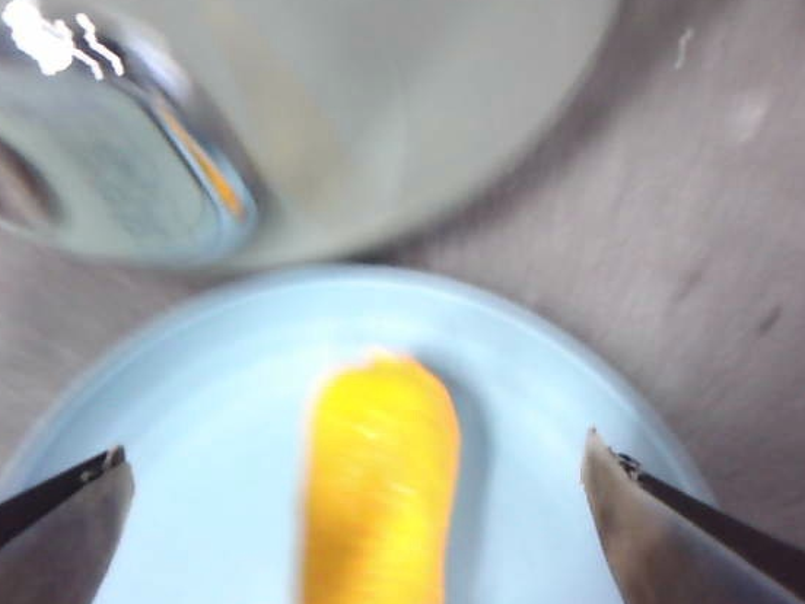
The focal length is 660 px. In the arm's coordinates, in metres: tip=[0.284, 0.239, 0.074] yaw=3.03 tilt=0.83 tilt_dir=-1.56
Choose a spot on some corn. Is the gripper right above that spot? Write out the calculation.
Corn: at (379, 501)
Spot straight below the gripper: (381, 504)
Gap right in the picture ≈ 0.000 m
Gap up in the picture ≈ 0.001 m
Picture right, in the arm's axes = (cos(yaw), sin(yaw)) = (cos(3.03), sin(3.03)) = (-0.994, 0.111)
Picture up, in the arm's axes = (-sin(yaw), cos(yaw)) = (-0.111, -0.994)
Move = gap right × picture right + gap up × picture up = 0.000 × (-0.994, 0.111) + 0.001 × (-0.111, -0.994) = (0.000, -0.001) m
New position = tip + move = (0.284, 0.239) + (0.000, -0.001) = (0.284, 0.238) m
Length of the move = √(0.000² + (-0.001)²) = 0.001 m
Lined up (within 0.02 m)? 0.001 < 0.02, so yes
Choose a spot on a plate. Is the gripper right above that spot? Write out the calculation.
Plate: at (193, 429)
Spot straight below the gripper: (381, 504)
Gap right in the picture ≈ -0.063 m
Gap up in the picture ≈ 0.030 m
Picture right, in the arm's axes = (cos(yaw), sin(yaw)) = (cos(3.03), sin(3.03)) = (-0.994, 0.111)
Picture up, in the arm's axes = (-sin(yaw), cos(yaw)) = (-0.111, -0.994)
Move = gap right × picture right + gap up × picture up = -0.063 × (-0.994, 0.111) + 0.030 × (-0.111, -0.994) = (0.059, -0.037) m
New position = tip + move = (0.284, 0.239) + (0.059, -0.037) = (0.343, 0.202) m
Length of the move = √(0.059² + (-0.037)²) = 0.070 m
Lined up (within 0.02 m)? 0.070 ≥ 0.02, so no
